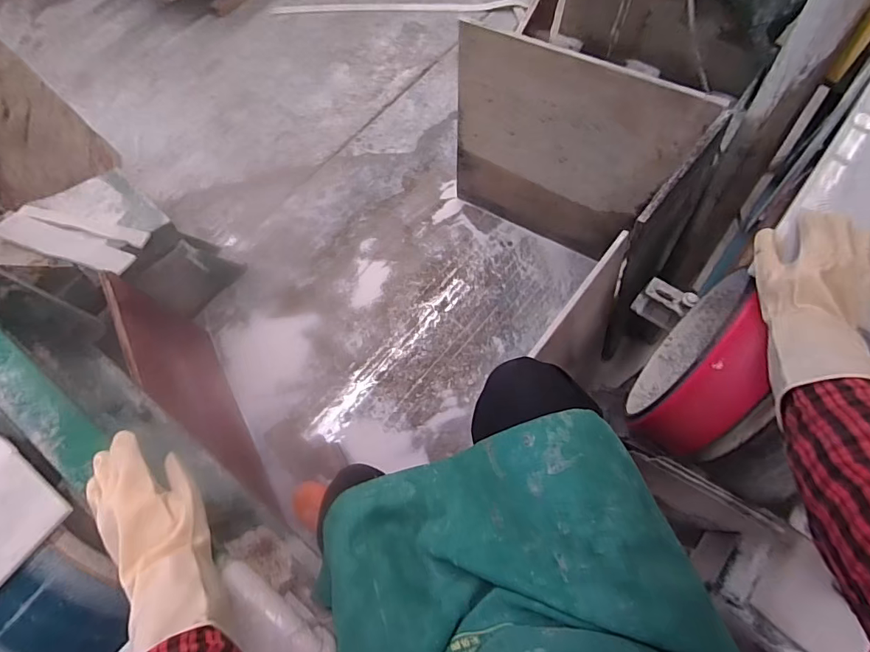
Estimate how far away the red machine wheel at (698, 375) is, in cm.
63.4
